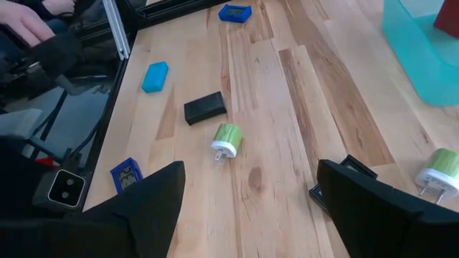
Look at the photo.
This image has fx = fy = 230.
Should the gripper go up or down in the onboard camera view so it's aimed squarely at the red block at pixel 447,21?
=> up
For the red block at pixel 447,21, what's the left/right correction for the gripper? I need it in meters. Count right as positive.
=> +0.283
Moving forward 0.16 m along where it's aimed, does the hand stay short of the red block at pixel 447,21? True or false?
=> True.
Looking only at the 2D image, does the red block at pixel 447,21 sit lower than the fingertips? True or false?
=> False.
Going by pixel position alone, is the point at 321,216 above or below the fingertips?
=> Below.
